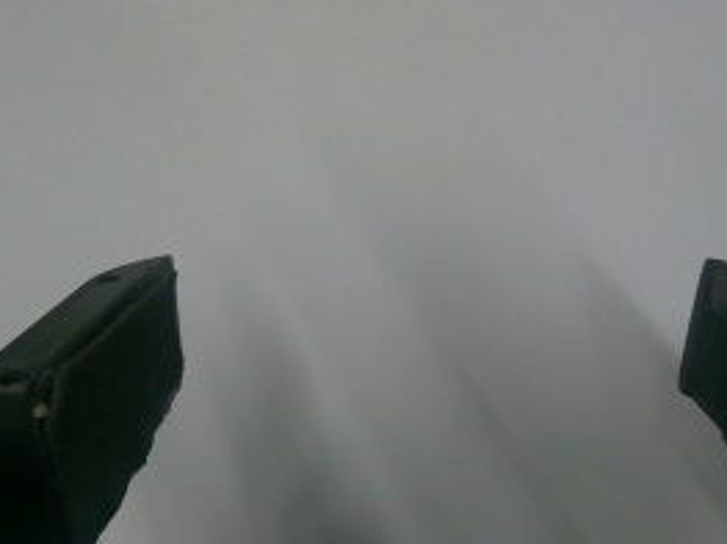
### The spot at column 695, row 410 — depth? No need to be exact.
14cm.

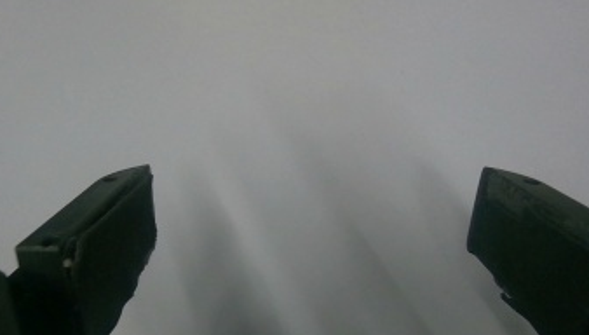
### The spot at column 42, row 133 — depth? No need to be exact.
16cm.

